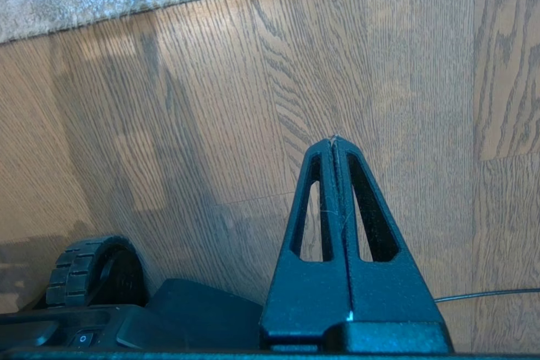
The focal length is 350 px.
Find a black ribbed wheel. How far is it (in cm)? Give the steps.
Pixel: (97, 265)
Edge pixels: (52, 271), (141, 270)
Apparent size = sqrt((141 - 52)**2 + (271 - 270)**2) = 89 px
True size ~ 12.2 cm
Depth = focal length * true size / apparent size = 350 * 12.2 / 89 = 48.0 cm
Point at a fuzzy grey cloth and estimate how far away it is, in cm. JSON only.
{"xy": [17, 2], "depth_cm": 39.9}
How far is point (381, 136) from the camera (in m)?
0.469
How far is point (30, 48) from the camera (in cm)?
43.3
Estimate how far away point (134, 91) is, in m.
0.455
